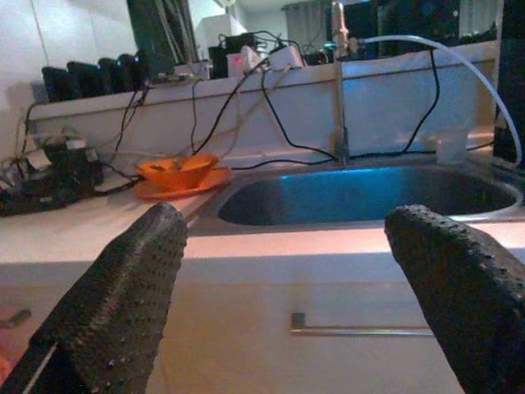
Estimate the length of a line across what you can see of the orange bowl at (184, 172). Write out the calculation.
Real span ≈ 13.1 cm
Endpoints: (146, 178), (211, 169)
Span in the image = √((211 - 146)² + (178 - 169)²) = 66 px
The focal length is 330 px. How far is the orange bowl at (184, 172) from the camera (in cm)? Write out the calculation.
Distance from the camera = focal length × real span / span in the image = 330 × 13.1 / 66 = 65.5 cm
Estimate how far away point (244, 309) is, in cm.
38.1
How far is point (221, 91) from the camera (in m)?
0.803
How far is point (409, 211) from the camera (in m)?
0.091
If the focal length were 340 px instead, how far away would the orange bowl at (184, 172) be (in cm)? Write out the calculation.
Distance from the camera = focal length × real span / span in the image = 340 × 13.1 / 66 = 67.5 cm
